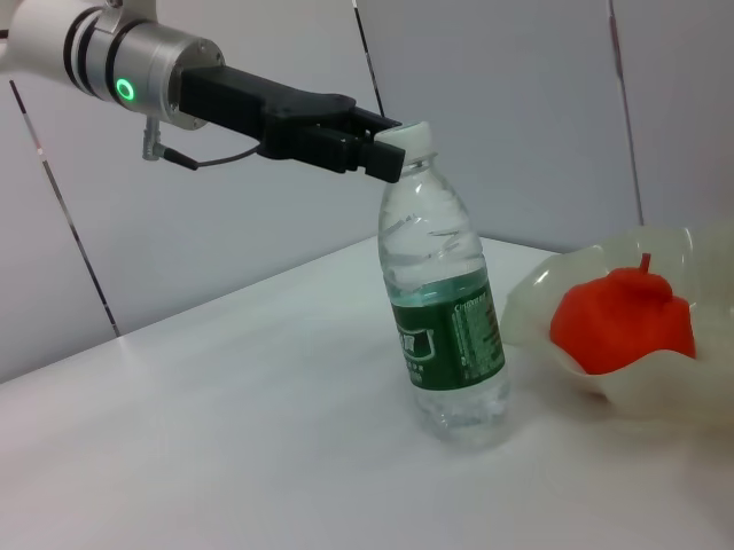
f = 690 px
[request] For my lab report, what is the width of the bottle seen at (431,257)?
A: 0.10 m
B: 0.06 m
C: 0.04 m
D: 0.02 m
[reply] B
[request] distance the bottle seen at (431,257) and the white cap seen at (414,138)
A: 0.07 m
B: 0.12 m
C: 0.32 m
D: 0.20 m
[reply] A
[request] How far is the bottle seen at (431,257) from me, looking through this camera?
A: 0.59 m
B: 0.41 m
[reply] B
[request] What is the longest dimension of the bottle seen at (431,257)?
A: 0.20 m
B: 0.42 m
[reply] A
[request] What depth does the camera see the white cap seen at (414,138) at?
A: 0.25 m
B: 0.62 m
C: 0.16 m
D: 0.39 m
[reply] D
